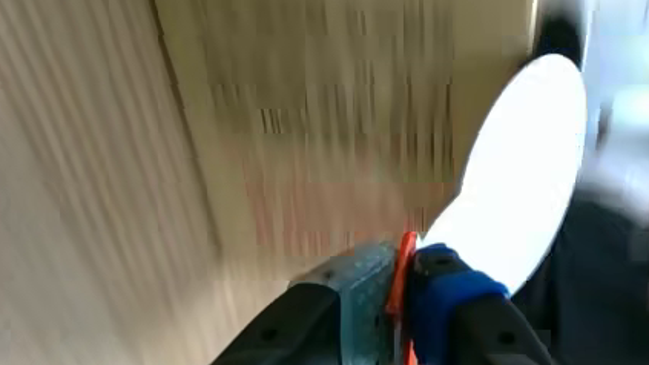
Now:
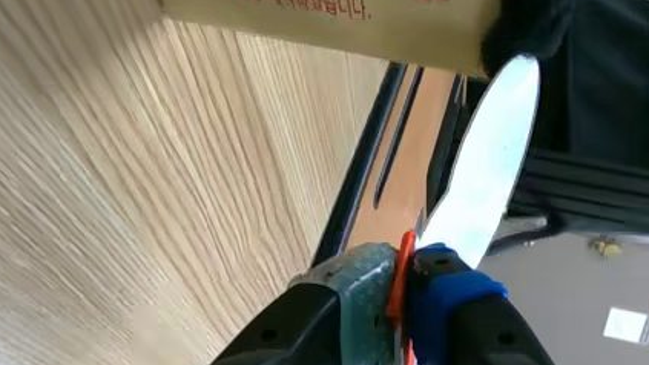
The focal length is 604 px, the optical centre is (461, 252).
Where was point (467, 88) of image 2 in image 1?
hidden
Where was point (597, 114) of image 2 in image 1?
[586, 307]
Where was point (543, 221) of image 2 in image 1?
out of view
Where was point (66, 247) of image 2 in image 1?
out of view
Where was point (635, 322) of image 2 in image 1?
out of view
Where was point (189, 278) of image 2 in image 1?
out of view
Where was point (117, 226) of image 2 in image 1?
out of view
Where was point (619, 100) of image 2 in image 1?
[605, 294]
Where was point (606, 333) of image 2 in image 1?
out of view
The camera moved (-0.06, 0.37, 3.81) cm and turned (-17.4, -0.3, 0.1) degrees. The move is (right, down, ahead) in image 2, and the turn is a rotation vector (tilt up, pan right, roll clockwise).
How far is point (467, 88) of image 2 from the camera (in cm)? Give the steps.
Same point in image 1: hidden, so can't triangulate
Depth by eye ≈ 83.6 cm
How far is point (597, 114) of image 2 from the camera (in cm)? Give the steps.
Same point in image 1: (586, 307)
Lens distortion: small
Without the rotation = (586, 307) rotated by (17.4, 0.3, -0.1) degrees = (592, 121)
Disparity in y = 121 − 114 = 7 px, too small to triangulate
Depth by eye ≈ 86.7 cm
